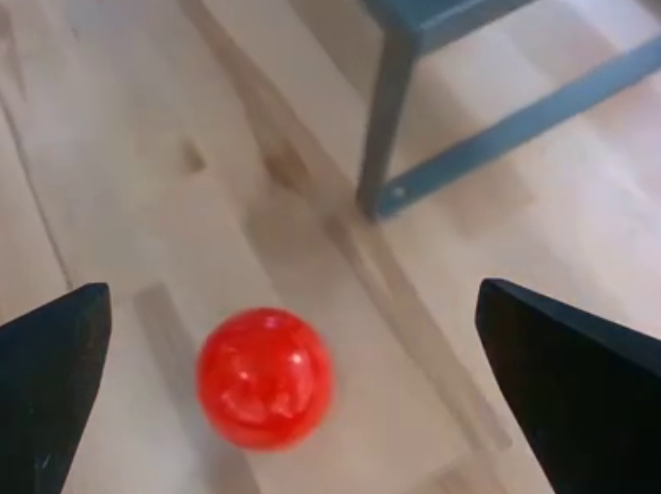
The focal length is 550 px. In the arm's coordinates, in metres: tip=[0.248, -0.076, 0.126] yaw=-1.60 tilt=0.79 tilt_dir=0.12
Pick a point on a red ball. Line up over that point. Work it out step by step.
Red ball: at (263, 376)
Going straight down, the gripper lands at: (322, 378)
Gap right in the picture ~ -0.021 m
Gap up in the picture ~ -0.001 m
Picture right, in the arm's axes = (cos(yaw), sin(yaw)) = (cos(-1.60), sin(-1.60)) = (-0.029, -1.000)
Picture up, in the arm's axes = (-sin(yaw), cos(yaw)) = (1.000, -0.029)
Move = gap right * picture right + gap up * picture up = -0.021 * (-0.029, -1.000) + (-0.001) * (1.000, -0.029) = (0.000, 0.021) m
Target = tip + move = (0.248, -0.076) + (0.000, 0.021) = (0.248, -0.055) m
Length of the move = sqrt(0.000**2 + 0.021**2) = 0.021 m
Lined up before the move (within 0.02 m)? 0.021 >= 0.02, so no
